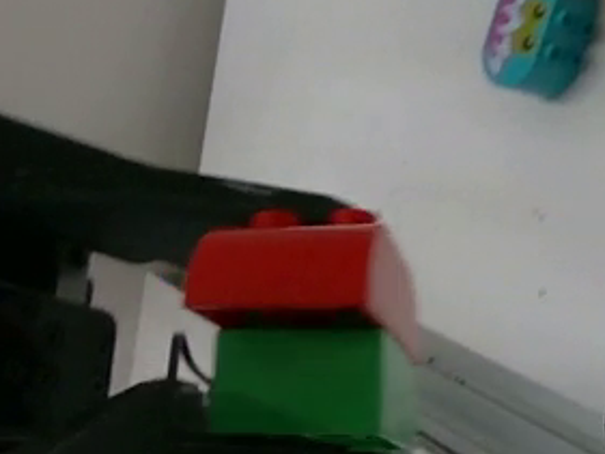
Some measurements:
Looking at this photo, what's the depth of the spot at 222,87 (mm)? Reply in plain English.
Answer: From where the picture was taken, the spot at 222,87 is about 736mm away.
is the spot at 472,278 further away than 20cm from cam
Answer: Yes
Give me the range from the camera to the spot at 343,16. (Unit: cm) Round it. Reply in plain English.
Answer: Measured from the camera, the spot at 343,16 is 59cm away.
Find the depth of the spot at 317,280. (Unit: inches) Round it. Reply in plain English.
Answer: Looking through the camera, the spot at 317,280 is about 6in away.
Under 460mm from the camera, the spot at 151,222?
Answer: Yes
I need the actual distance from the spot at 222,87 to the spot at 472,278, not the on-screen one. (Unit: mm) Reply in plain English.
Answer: In the real scene, the spot at 222,87 and the spot at 472,278 are separated by 345mm, point to point.
